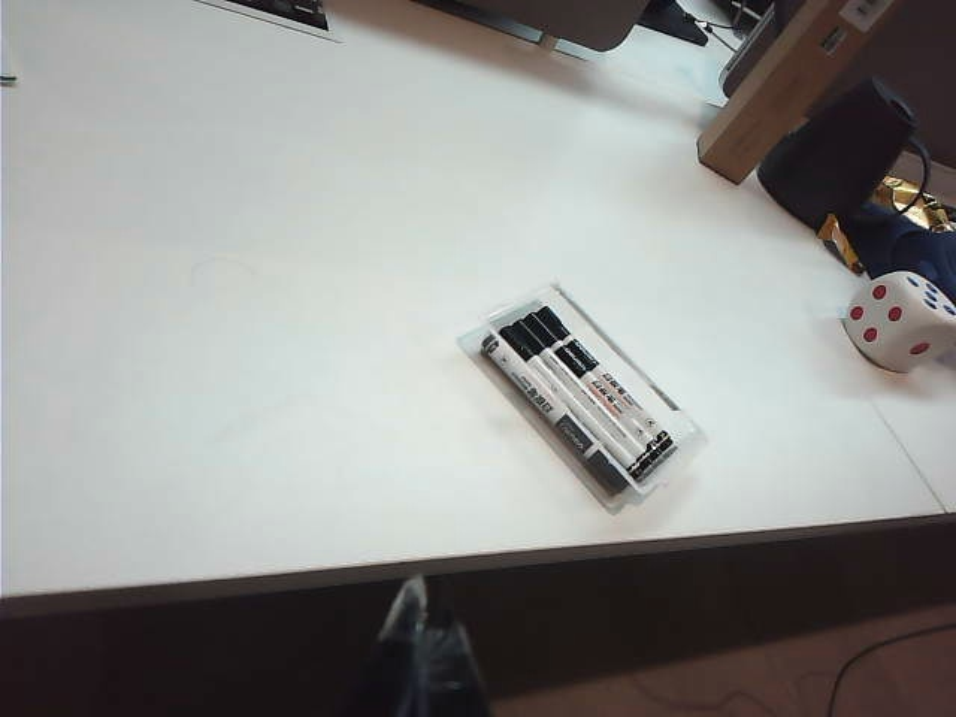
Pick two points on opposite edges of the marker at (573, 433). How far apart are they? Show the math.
Actual size ≈ 14.1 cm
Endpoints: (488, 337), (622, 489)
Size in pixels = √((622 − 488)² + (489 − 337)²) = 203 px
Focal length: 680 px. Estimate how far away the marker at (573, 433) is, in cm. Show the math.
Distance = focal length × actual size ÷ size in pixels = 680 × 14.1 ÷ 203 = 47.2 cm
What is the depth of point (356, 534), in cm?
36.4
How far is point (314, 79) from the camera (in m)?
0.63
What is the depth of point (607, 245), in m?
0.67
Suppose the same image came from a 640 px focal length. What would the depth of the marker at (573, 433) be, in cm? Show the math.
Distance = focal length × actual size ÷ size in pixels = 640 × 14.1 ÷ 203 = 44.5 cm
